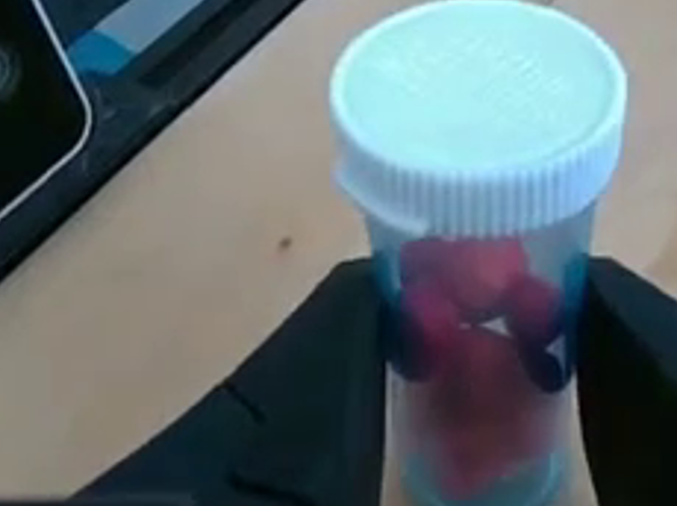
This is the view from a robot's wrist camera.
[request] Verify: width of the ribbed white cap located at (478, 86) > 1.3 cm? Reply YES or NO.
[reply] YES
